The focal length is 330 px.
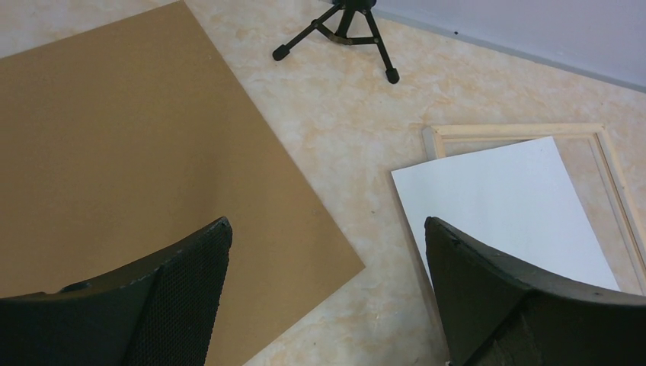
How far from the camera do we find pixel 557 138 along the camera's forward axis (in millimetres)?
528

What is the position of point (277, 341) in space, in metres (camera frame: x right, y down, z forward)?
(-0.053, 0.165, 0.343)

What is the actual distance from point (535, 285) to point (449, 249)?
0.145 feet

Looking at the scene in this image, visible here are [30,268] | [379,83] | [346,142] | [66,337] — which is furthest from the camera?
[379,83]

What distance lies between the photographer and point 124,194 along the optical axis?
0.341 meters

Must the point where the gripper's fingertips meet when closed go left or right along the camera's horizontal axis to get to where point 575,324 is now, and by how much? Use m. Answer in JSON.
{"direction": "right", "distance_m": 0.045}

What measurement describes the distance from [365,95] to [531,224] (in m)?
0.300

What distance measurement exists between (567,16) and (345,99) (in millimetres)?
382

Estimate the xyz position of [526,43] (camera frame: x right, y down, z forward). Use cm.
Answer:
(34.1, -23.9, 56.0)

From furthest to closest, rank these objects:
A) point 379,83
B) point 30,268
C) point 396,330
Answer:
point 379,83 > point 396,330 > point 30,268

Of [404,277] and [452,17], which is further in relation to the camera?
[452,17]

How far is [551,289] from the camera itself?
7.1 cm

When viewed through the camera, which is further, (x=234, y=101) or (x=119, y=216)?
(x=234, y=101)

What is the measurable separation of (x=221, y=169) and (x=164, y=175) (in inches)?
2.36

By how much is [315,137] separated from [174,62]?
19.1 cm

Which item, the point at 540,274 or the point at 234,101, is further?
the point at 234,101

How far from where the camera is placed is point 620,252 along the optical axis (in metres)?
0.496

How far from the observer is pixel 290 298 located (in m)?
0.356

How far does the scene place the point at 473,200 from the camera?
0.451 metres

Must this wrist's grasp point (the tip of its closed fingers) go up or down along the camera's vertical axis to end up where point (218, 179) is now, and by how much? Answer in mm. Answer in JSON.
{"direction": "up", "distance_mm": 23}

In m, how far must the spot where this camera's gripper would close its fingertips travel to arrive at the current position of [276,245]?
0.232

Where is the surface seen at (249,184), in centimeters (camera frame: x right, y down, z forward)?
(-9.1, 0.1, 37.9)

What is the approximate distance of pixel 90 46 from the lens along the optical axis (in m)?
0.373

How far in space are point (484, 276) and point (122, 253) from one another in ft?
1.134

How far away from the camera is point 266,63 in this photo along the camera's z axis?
42.8cm

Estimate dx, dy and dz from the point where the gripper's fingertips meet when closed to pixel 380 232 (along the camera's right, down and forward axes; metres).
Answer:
(0.064, 0.042, 0.256)

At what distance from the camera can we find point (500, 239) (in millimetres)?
446
